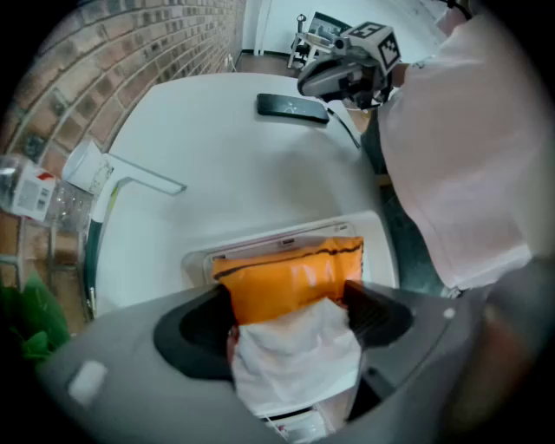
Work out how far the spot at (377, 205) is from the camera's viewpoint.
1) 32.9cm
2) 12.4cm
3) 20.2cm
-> 3)
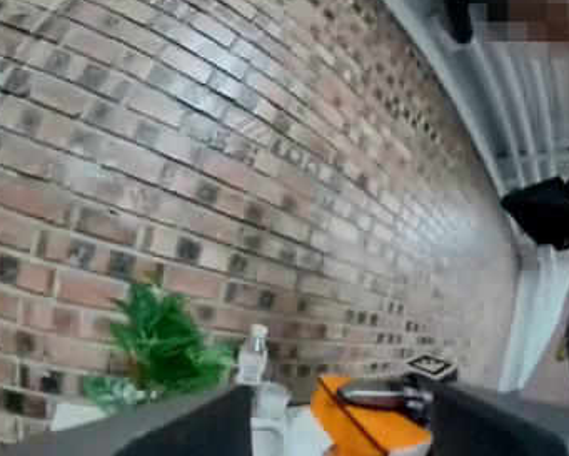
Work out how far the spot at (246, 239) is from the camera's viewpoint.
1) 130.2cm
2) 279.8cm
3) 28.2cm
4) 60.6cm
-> 4)
